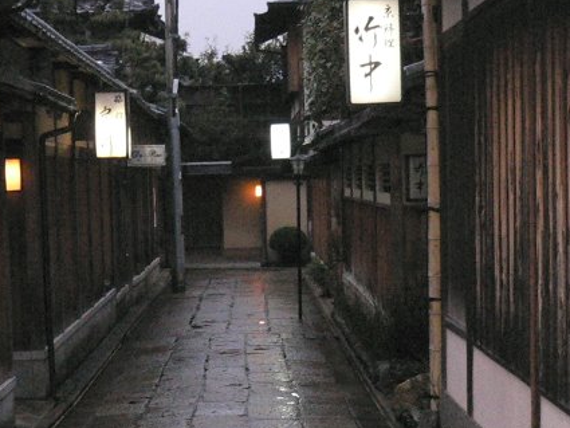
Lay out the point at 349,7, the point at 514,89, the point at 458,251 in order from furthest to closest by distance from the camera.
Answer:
the point at 349,7 > the point at 458,251 > the point at 514,89

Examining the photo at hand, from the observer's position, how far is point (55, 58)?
2221cm

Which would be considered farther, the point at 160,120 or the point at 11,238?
the point at 160,120

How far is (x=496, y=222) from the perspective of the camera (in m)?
11.7

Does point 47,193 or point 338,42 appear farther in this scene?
point 338,42

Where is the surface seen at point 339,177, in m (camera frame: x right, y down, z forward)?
(1.59, -1.04, 34.81)

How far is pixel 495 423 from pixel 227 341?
567 inches

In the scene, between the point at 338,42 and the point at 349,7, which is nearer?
the point at 349,7

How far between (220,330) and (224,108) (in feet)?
110

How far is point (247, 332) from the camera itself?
27325 mm

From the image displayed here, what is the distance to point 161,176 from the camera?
1907 inches

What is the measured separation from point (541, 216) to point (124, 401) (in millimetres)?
10417

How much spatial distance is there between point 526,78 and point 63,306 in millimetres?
13490

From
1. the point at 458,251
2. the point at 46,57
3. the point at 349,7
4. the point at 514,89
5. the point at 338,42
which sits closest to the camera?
the point at 514,89

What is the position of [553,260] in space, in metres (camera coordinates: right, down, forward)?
(2.12, 0.38, 9.50)

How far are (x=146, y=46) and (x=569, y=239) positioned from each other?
150 ft

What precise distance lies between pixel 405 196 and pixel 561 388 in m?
10.7

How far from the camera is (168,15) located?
38480 mm

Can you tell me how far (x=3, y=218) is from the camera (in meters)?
17.1

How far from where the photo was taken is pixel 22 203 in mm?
18796

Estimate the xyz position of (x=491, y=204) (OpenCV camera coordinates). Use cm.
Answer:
(206, -8, 1198)

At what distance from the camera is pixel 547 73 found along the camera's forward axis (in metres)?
9.58

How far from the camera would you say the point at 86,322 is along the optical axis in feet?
79.3
